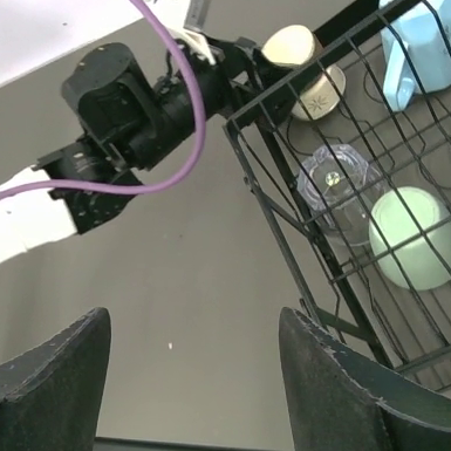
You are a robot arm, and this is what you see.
Prompt: Suppose you drive the end effector forward by 50 cm. Would you still come up short of the beige cup near [292, 47]?
A: Yes
B: No
Response: B

Prompt: How far must the end effector move forward until its tips are level with the light blue handled mug near [417, 27]?
A: 55.3 cm
B: 34.4 cm
C: 89.0 cm
Response: B

Prompt: What's the left-right separation from the fingertips to the light blue handled mug near [417, 27]?
A: 19.9 cm to the left
B: 19.9 cm to the right
Response: B

